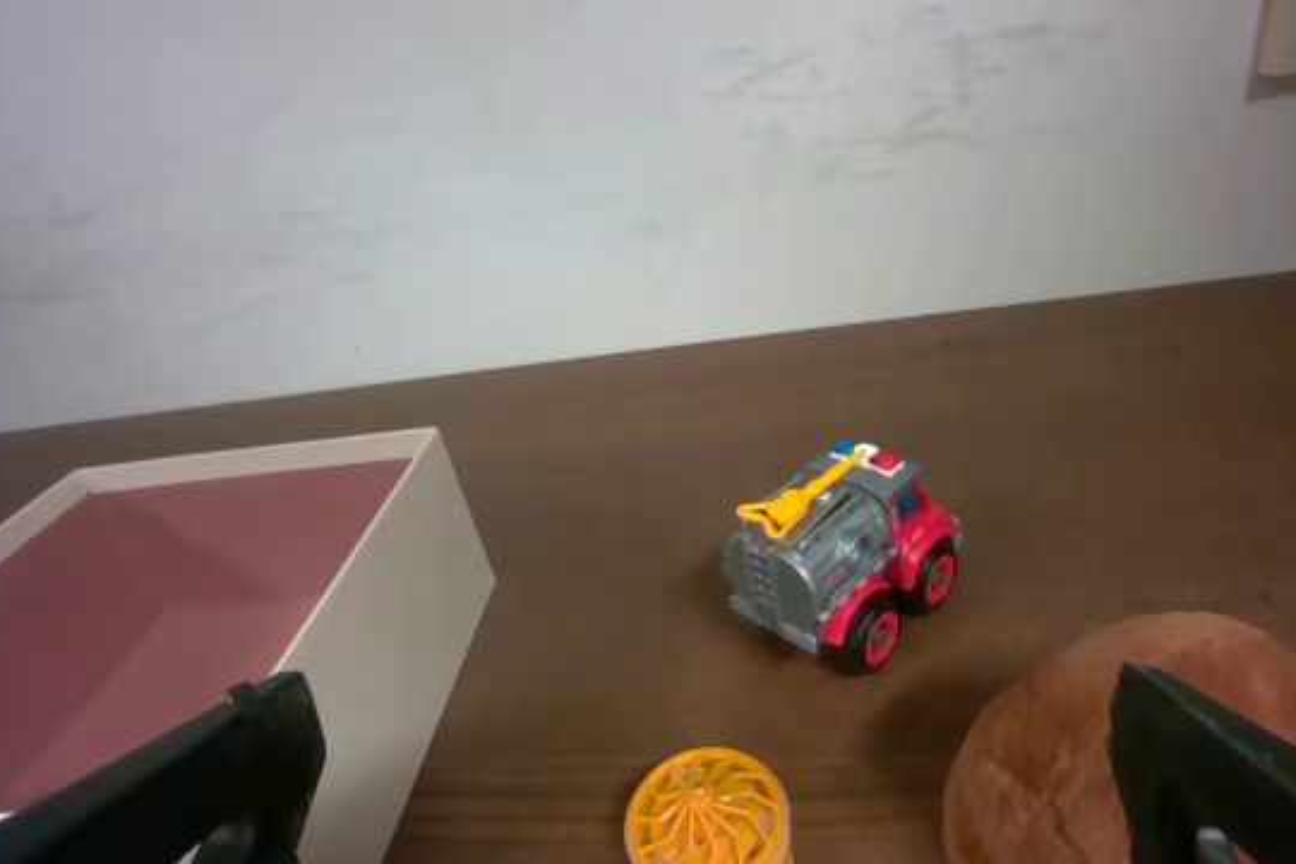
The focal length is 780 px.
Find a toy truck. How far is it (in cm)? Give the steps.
Pixel: (841, 562)
Endpoints: (793, 641), (896, 457)
Span in the image = √((896 − 793)² + (641 − 457)²) = 211 px
Physical span ≈ 8.5 cm
Distance = focal length × physical span ÷ span in the image = 780 × 8.5 ÷ 211 = 31.4 cm
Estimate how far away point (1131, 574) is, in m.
0.341
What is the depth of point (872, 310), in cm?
61.7
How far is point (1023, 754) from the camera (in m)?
0.215
